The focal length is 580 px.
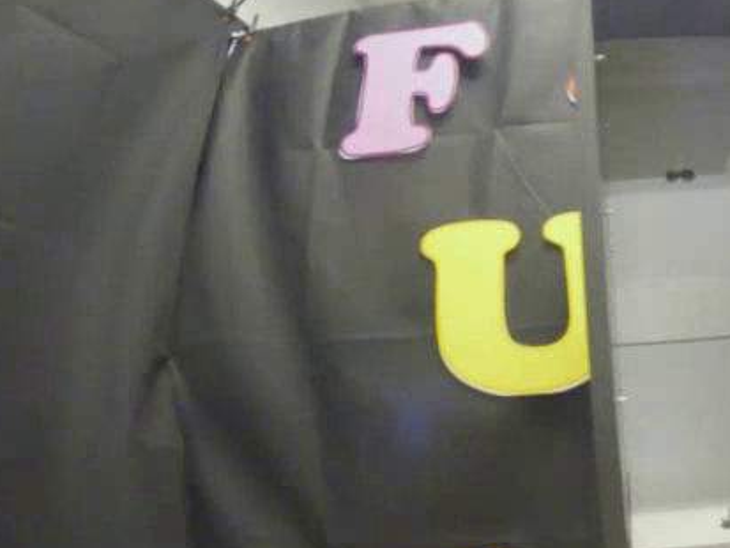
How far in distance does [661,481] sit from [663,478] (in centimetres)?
1.0

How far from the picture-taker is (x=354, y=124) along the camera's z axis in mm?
1089

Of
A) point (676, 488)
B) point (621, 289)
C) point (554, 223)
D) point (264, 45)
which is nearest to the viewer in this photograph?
point (676, 488)

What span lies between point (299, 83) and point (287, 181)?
25.1cm

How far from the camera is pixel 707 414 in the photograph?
523 mm

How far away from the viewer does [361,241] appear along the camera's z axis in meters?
1.013

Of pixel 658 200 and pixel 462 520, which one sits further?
pixel 462 520

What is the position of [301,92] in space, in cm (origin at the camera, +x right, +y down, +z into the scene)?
(-16.3, -41.5, 114.5)

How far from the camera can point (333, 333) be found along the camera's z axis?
0.988m

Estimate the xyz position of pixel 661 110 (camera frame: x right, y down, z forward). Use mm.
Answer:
(359, -245, 617)

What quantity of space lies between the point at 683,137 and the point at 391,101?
2.014 ft

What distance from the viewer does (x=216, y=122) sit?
3.844ft

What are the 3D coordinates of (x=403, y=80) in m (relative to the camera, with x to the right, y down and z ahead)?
(0.050, -0.429, 1.076)

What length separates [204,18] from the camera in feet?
3.827

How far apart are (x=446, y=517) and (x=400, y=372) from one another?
0.282 m

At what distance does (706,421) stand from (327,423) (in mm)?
629

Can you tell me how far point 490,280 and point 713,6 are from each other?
0.578 metres

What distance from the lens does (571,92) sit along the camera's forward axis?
0.947m

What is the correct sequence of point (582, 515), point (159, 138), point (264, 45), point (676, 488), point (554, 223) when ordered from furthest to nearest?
1. point (264, 45)
2. point (159, 138)
3. point (554, 223)
4. point (582, 515)
5. point (676, 488)

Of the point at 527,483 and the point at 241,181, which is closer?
the point at 527,483

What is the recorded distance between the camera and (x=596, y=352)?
0.330 metres

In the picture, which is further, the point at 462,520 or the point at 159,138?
the point at 159,138

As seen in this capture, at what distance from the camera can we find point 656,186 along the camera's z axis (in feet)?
1.969
